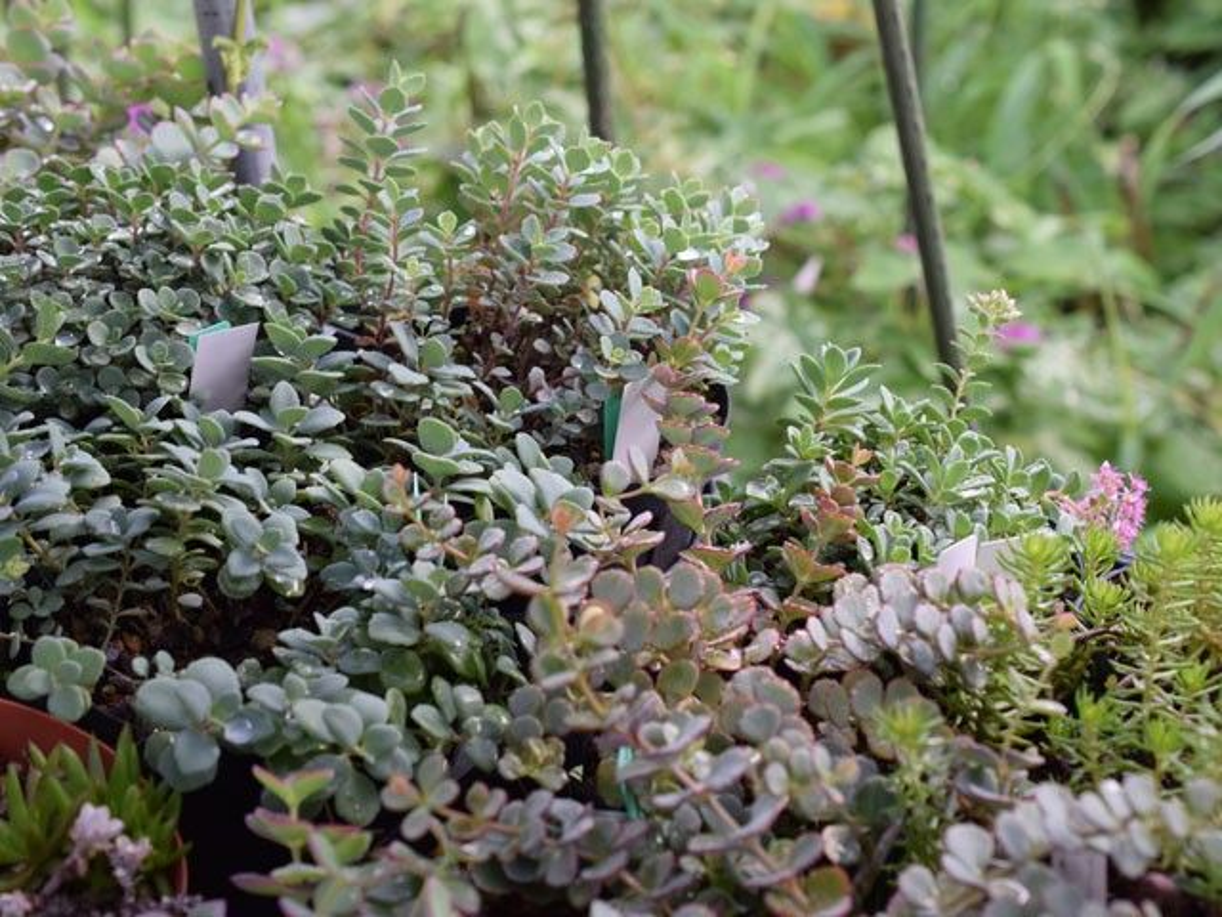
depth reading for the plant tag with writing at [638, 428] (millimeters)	961
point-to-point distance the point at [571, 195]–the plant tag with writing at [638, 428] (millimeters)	126
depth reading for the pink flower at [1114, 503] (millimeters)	955
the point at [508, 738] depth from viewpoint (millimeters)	821
